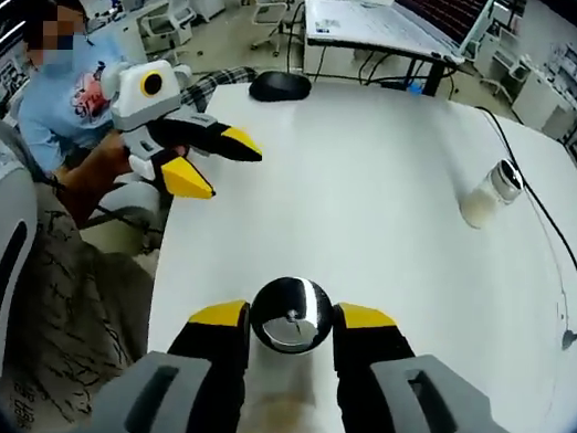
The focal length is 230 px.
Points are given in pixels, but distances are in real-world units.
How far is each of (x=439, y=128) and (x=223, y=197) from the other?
1.215 ft

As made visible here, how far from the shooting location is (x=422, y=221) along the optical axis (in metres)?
0.243

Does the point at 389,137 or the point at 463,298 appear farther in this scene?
the point at 389,137

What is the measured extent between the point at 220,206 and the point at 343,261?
0.145 meters

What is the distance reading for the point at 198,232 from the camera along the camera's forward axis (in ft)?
0.782

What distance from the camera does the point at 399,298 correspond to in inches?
7.98

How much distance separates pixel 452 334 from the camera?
0.178 m

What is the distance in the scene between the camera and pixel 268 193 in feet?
0.859

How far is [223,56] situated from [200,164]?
2.444 metres

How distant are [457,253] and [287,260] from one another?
0.199 meters

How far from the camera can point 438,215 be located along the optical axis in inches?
9.65

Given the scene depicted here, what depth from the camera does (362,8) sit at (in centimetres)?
34.8

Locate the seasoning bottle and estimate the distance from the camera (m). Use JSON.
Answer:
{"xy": [291, 316], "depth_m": 0.114}

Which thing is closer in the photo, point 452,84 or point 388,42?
point 388,42

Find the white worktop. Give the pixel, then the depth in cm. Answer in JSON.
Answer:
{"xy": [384, 211], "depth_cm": 25.0}

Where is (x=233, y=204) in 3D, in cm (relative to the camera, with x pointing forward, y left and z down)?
(25.5, 6.1, -1.3)

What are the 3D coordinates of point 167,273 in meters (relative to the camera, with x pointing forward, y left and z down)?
(0.216, 0.126, 0.061)

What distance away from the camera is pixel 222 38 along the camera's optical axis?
7.663 ft

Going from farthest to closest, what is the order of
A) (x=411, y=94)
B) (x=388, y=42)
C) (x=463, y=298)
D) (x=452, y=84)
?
(x=452, y=84), (x=411, y=94), (x=388, y=42), (x=463, y=298)
